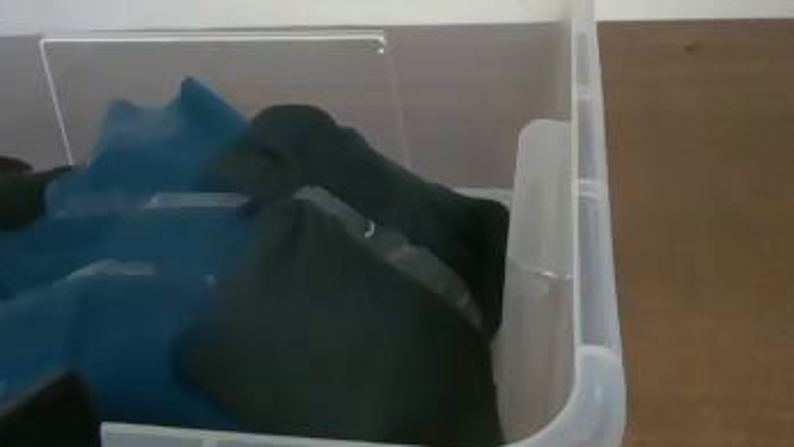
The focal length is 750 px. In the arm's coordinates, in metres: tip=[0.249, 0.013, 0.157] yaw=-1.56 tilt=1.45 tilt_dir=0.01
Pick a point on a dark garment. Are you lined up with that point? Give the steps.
Dark garment: pixel (331, 351)
Going straight down, the gripper lands: below the image
Gap right in the image ≈ -0.042 m
Gap up in the image ≈ 0.098 m
Image right, in the arm's axes = (cos(yaw), sin(yaw)) = (cos(-1.56), sin(-1.56)) = (0.011, -1.000)
Image up, in the arm's axes = (-sin(yaw), cos(yaw)) = (1.000, 0.011)
Move = gap right × image right + gap up × image up = -0.042 × (0.011, -1.000) + 0.098 × (1.000, 0.011) = (0.098, 0.043) m
Goal = tip + move = (0.249, 0.013) + (0.098, 0.043) = (0.347, 0.056) m
Distance to move = √(0.098² + 0.043²) = 0.107 m
Lined up (within 0.02 m)? 0.107 ≥ 0.02, so no
